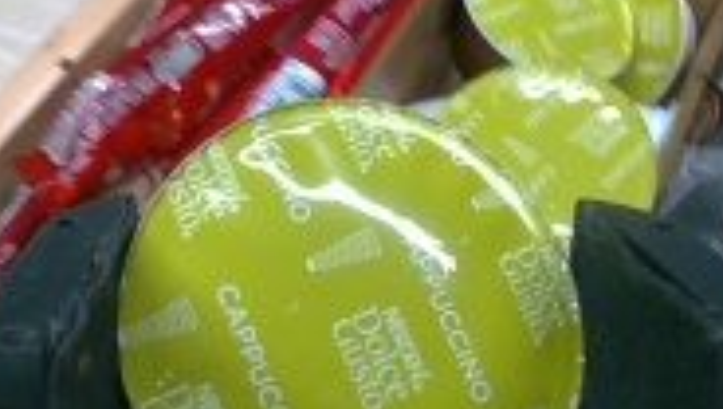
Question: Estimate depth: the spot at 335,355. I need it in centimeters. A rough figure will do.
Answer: 8 centimeters.

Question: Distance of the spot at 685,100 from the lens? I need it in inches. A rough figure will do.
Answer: 8 inches.

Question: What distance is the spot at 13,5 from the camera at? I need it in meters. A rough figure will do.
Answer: 0.32 meters.

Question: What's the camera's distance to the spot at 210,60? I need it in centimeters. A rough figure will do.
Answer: 21 centimeters.

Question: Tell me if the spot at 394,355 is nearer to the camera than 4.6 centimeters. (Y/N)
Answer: N.

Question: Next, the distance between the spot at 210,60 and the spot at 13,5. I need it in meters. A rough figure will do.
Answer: 0.16 meters.

